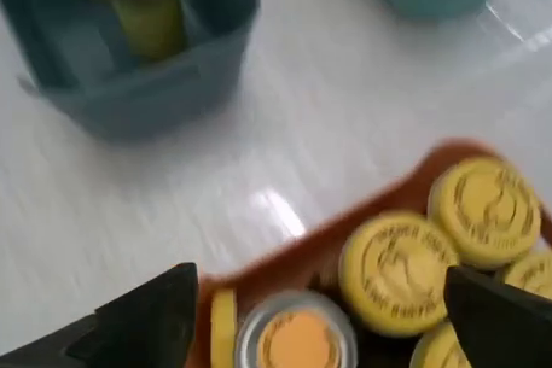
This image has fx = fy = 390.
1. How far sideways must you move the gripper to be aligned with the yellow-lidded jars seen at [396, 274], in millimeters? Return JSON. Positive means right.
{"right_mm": 34}
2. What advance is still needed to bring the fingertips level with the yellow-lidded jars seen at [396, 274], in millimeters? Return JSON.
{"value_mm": 46}
